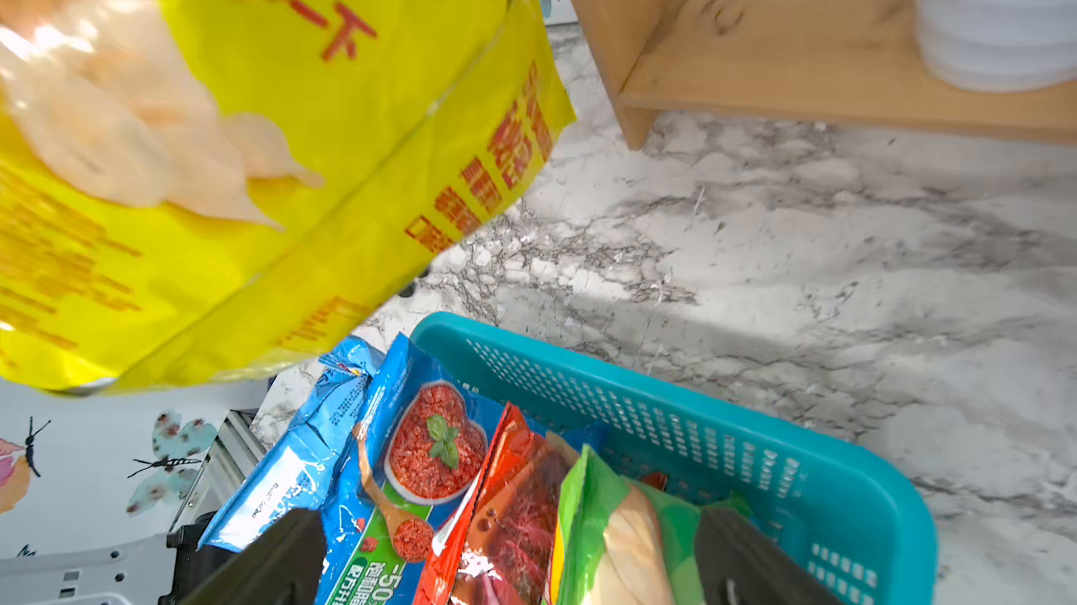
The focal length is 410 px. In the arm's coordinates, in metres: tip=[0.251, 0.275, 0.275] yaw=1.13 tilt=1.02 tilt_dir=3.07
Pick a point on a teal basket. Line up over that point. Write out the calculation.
Teal basket: at (841, 509)
Spot straight below the gripper: (604, 530)
Offset right in the picture ≈ 0.093 m
Offset up in the picture ≈ 0.010 m
Picture right, in the arm's axes = (cos(yaw), sin(yaw)) = (cos(1.13), sin(1.13)) = (0.427, 0.904)
Picture up, in the arm's axes = (-sin(yaw), cos(yaw)) = (-0.904, 0.427)
Move = offset right × picture right + offset up × picture up = 0.093 × (0.427, 0.904) + 0.010 × (-0.904, 0.427) = (0.031, 0.088) m
Target = tip + move = (0.251, 0.275) + (0.031, 0.088) = (0.282, 0.363) m
Distance to move = √(0.031² + 0.088²) = 0.093 m
Already lined up (within 0.02 m)? 0.093 ≥ 0.02, so no
